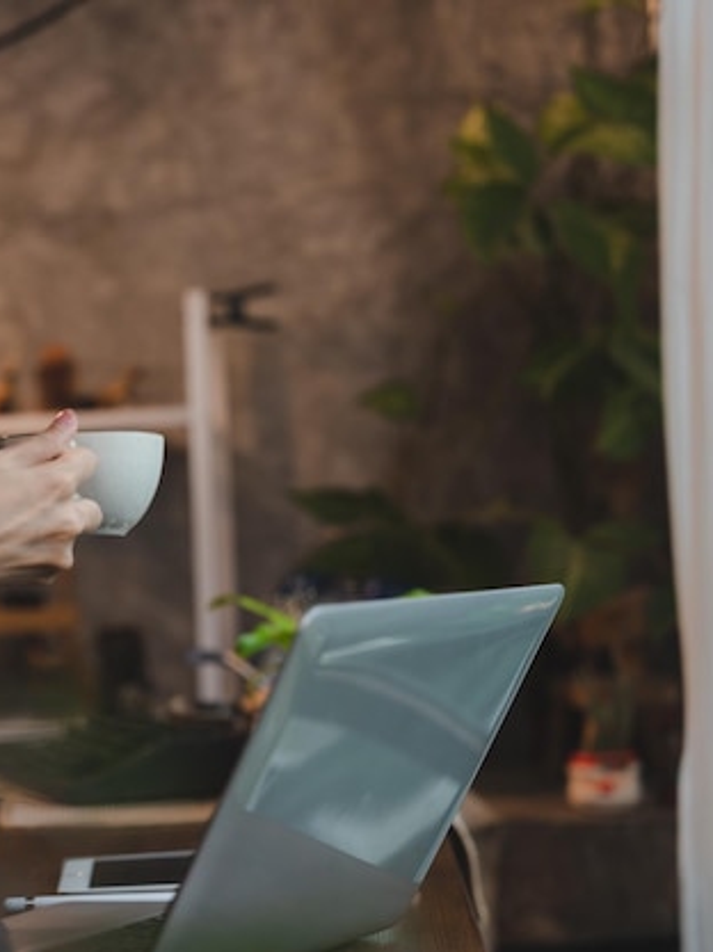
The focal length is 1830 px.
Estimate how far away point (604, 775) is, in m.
3.441
